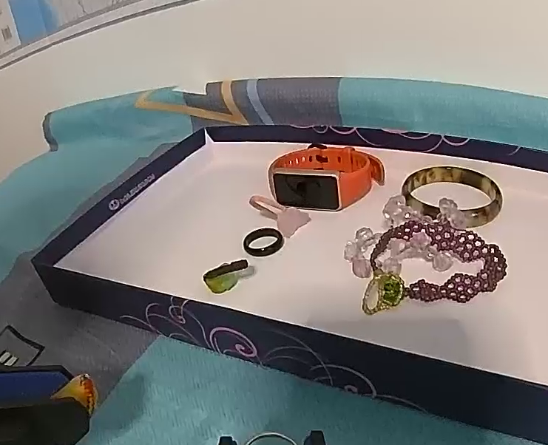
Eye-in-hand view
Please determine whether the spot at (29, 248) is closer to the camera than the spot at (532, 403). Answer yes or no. No
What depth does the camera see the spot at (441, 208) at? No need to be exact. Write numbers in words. Twenty-three centimetres
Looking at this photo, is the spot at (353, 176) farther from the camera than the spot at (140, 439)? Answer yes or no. Yes
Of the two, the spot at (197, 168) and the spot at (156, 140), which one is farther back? The spot at (156, 140)
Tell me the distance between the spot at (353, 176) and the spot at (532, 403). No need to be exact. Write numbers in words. Seventeen centimetres
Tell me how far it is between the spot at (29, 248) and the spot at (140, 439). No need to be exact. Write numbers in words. Twenty-three centimetres
